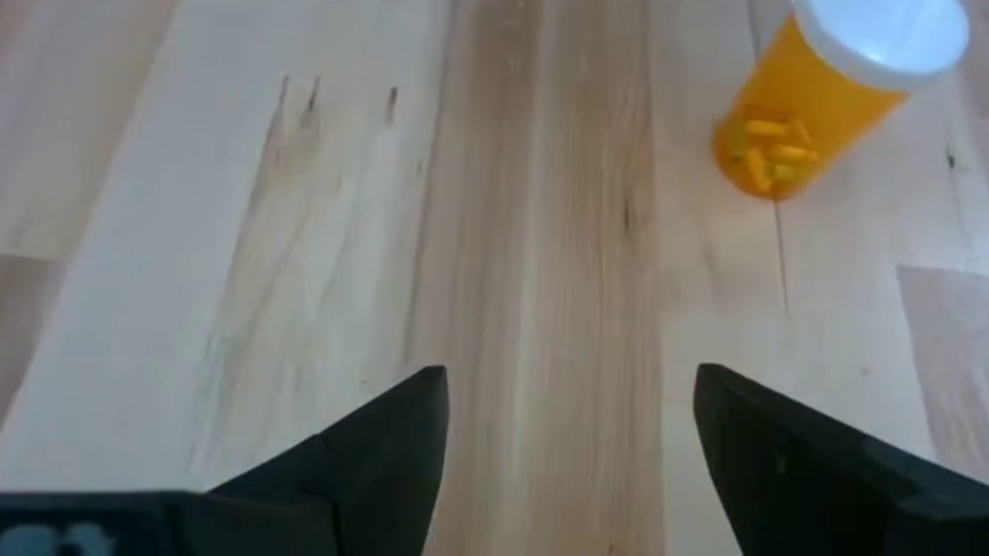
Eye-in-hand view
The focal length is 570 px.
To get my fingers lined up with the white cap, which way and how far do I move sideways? right: 8.0 cm
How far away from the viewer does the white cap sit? 14.3 cm
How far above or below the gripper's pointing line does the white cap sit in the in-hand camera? up: 7.2 cm
